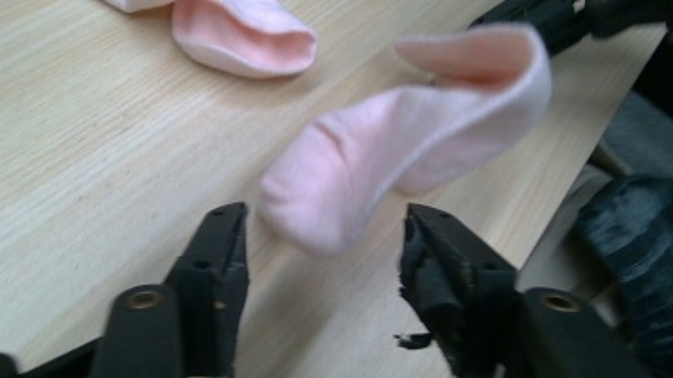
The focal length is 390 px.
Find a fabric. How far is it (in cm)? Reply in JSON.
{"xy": [241, 36], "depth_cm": 15.1}
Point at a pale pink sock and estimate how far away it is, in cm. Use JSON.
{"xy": [420, 133], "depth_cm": 11.0}
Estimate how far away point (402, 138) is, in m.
0.12
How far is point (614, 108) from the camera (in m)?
0.21
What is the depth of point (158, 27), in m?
0.16
